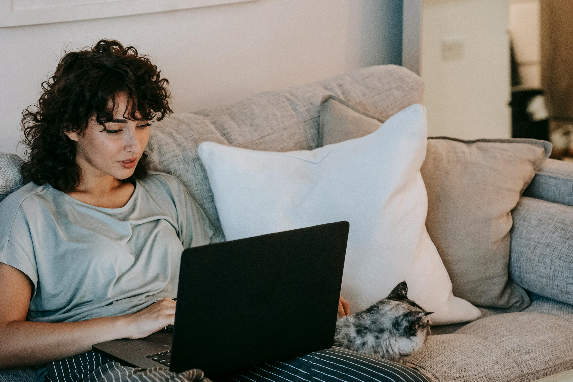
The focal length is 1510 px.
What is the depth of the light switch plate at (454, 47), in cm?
479.4
